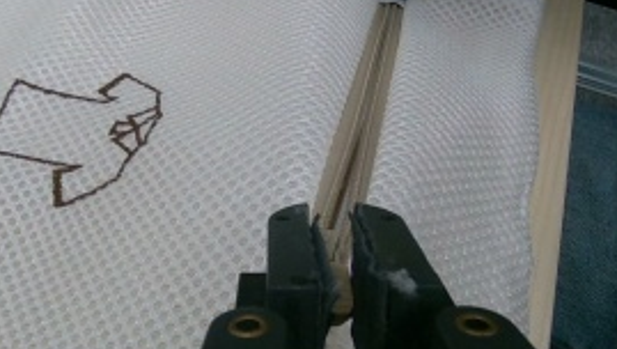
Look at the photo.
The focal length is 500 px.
Does the spot at (x=480, y=292) lie beyond 400 millimeters of the camera? Return JSON.
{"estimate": false}

Is the spot at (x=299, y=338) at less than 37 millimeters from the camera? Return JSON.
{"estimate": false}

the spot at (x=40, y=242) or the spot at (x=521, y=17) nearer to camera
Return JSON.
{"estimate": "spot at (x=40, y=242)"}

Does the spot at (x=72, y=161) lie beyond 400 millimeters of the camera? Return JSON.
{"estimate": false}

depth of the spot at (x=322, y=1)
In mm, please. Roughly is fine. Return JSON.
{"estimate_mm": 246}

Work out how far the spot at (x=317, y=205) is from the camera's viewpoint. In mm, please. Roughly is fine. Return JSON.
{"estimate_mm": 180}

